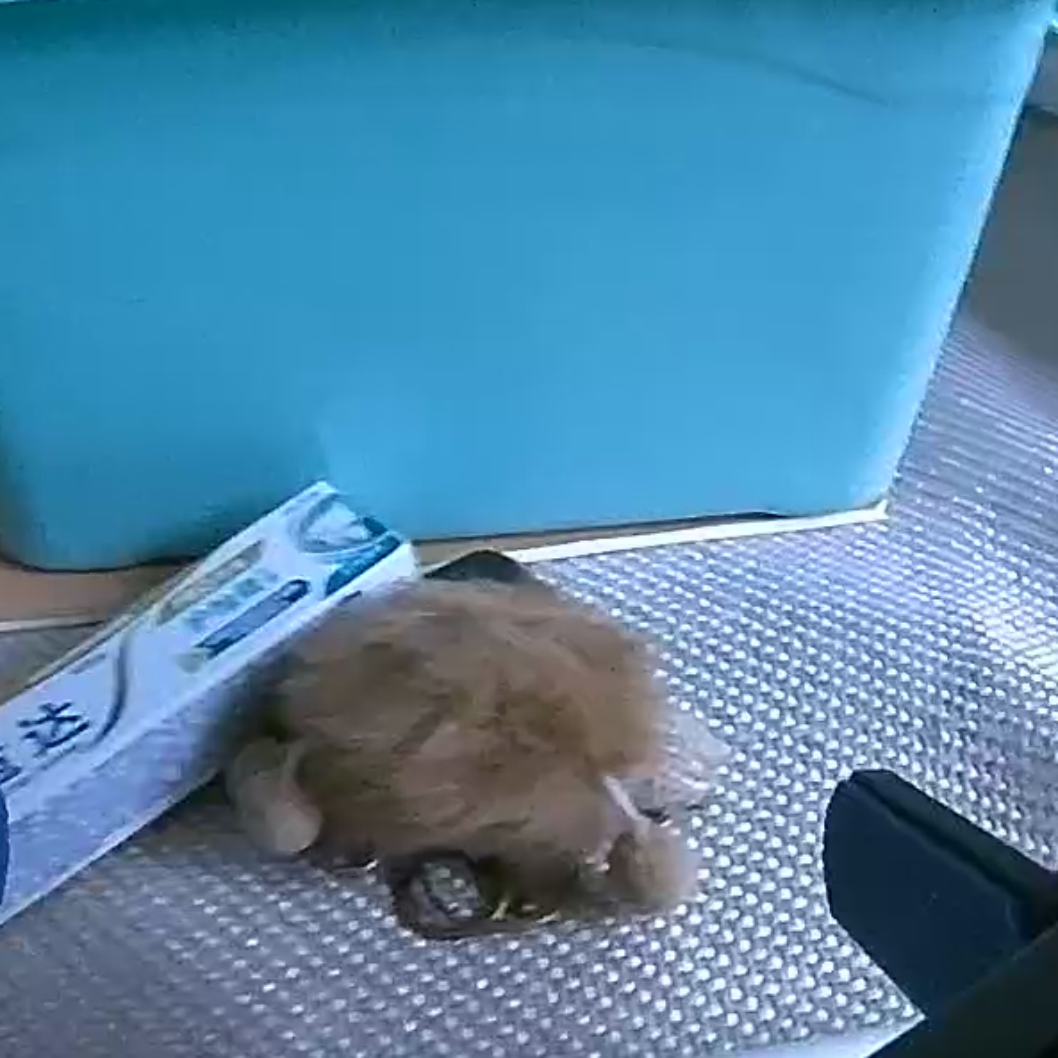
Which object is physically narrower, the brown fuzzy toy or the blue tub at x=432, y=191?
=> brown fuzzy toy
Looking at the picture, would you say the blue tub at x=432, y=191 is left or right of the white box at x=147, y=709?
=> right
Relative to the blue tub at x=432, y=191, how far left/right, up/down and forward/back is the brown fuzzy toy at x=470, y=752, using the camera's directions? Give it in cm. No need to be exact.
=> right: 1, down: 9, back: 2
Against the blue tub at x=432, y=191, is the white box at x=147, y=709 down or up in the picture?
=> down
